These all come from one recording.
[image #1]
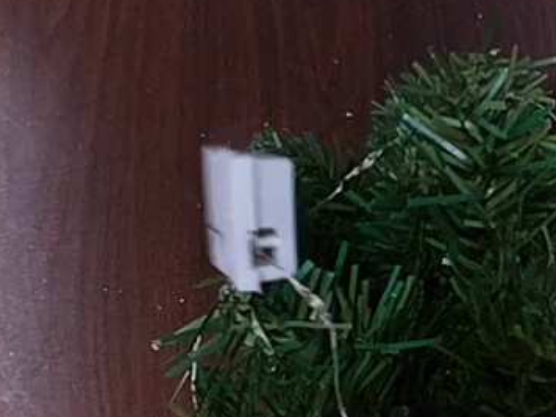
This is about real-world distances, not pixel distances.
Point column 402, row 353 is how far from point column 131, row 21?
286 millimeters
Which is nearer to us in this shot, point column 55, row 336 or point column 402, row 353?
point column 402, row 353
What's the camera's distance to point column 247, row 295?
110 millimeters
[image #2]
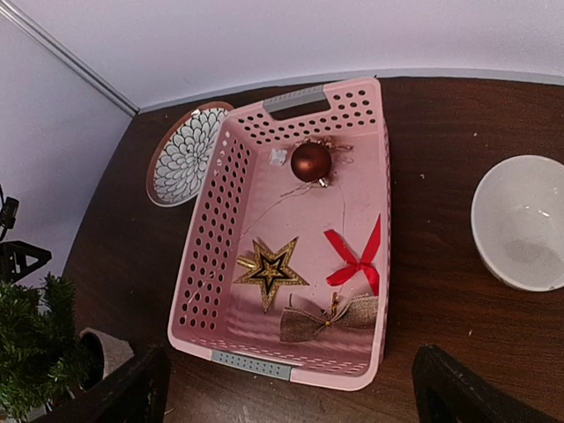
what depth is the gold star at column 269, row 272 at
343 millimeters
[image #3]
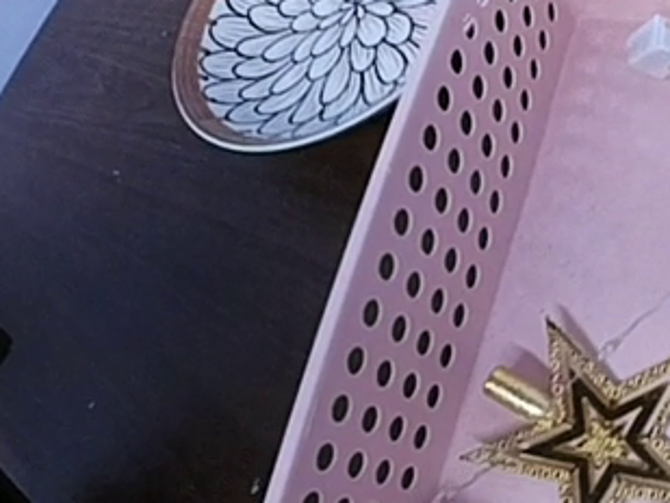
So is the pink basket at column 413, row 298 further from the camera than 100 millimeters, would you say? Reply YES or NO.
YES
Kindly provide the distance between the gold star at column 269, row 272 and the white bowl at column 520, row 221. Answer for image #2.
277 millimeters
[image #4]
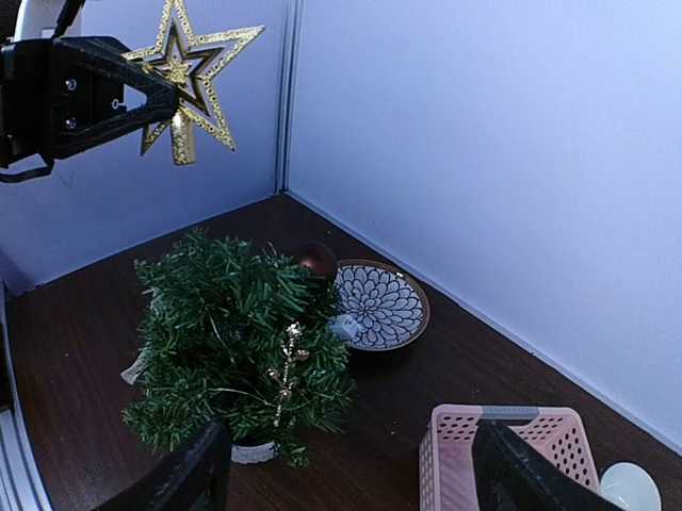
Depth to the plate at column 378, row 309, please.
598 millimeters
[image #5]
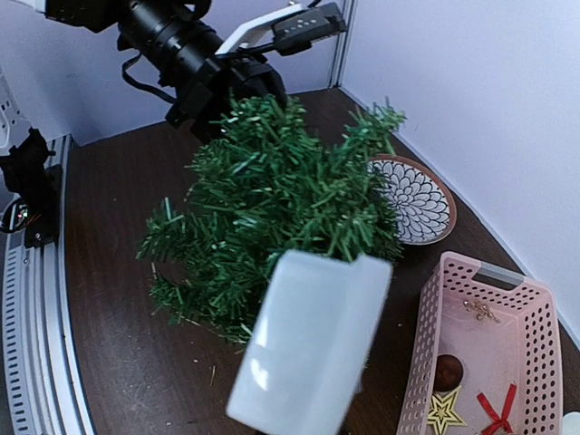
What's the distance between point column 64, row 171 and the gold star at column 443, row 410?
754 millimeters
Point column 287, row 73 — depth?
755 millimeters
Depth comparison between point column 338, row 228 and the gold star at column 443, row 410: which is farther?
the gold star at column 443, row 410
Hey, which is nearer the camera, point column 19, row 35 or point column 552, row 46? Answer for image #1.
point column 19, row 35
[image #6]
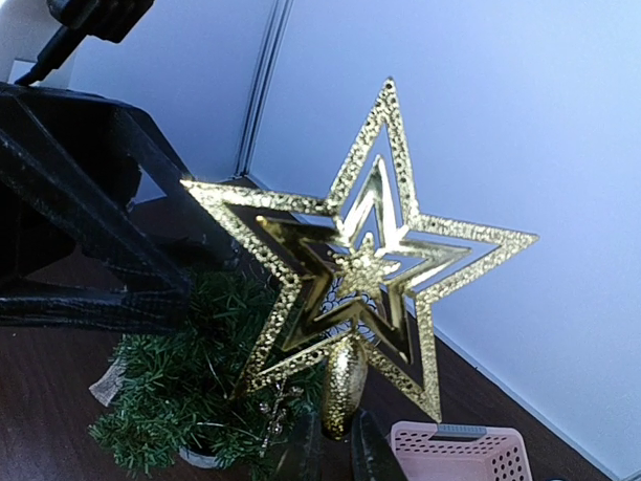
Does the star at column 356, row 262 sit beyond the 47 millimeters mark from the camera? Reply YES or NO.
YES
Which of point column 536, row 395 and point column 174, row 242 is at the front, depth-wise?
point column 174, row 242
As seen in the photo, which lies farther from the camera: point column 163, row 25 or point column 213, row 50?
point column 213, row 50
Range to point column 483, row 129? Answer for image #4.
535 millimeters
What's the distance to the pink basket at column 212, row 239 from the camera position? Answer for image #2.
344 millimeters
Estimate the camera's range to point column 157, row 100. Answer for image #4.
144 millimeters
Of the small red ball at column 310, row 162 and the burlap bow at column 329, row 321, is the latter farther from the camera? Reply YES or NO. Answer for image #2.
NO
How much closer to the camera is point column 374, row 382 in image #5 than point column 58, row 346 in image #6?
54 millimeters
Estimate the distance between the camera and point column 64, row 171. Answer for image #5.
494 millimeters
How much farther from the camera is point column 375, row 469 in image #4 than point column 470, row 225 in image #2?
120 millimeters
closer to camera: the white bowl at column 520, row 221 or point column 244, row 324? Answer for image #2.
the white bowl at column 520, row 221
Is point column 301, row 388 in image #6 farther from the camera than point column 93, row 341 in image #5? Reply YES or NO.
NO
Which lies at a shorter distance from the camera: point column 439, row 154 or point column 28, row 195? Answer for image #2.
point column 439, row 154
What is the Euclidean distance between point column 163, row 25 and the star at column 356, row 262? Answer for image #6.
658 millimeters
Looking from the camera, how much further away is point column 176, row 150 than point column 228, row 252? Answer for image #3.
61 millimeters
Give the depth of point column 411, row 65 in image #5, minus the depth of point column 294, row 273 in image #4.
364 millimeters
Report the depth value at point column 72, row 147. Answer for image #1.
305 millimeters
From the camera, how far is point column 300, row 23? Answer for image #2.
387 millimeters
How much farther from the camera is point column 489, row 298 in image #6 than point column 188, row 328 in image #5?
223 millimeters
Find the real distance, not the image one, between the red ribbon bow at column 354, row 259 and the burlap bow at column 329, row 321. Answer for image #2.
68 millimeters
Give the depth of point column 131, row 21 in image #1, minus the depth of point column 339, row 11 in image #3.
-61 millimeters
